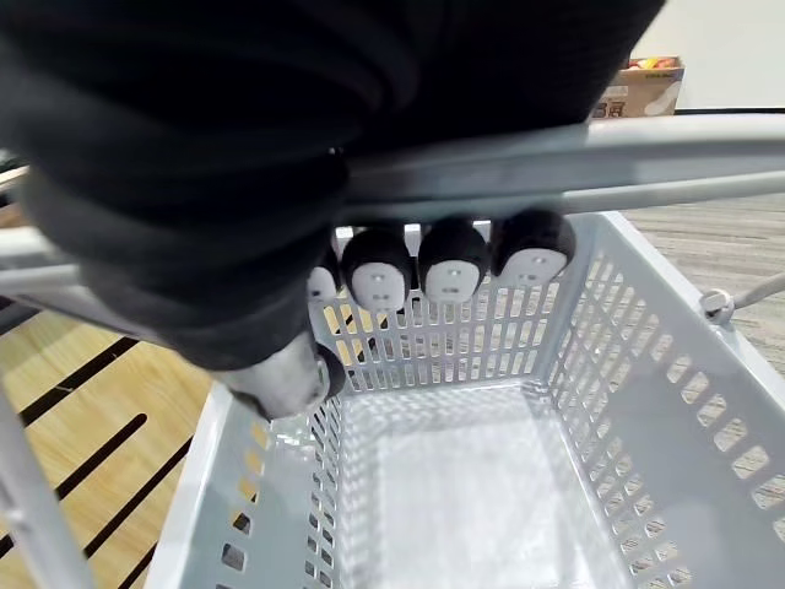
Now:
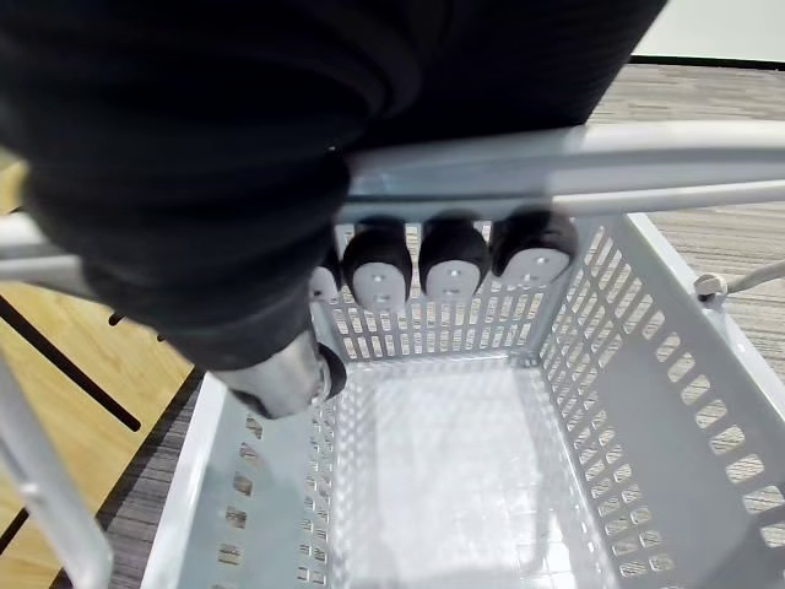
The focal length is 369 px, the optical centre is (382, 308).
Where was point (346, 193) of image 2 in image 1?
on the gripper
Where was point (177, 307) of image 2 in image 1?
on the gripper
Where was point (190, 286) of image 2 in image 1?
on the gripper
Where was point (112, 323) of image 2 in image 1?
hidden
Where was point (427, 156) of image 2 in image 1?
moved
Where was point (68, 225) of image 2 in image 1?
on the gripper
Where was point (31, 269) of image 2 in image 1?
on the gripper
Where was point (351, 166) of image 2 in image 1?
on the gripper
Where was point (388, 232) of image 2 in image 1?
on the gripper
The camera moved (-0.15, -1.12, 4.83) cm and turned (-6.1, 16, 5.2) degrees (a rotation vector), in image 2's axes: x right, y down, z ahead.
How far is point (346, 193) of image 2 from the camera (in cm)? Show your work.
Same point in image 1: it moves with the camera, so can't triangulate
Depth ≈ 6.7 cm
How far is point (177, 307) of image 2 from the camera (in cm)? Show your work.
Same point in image 1: it moves with the camera, so can't triangulate
Depth ≈ 6.3 cm
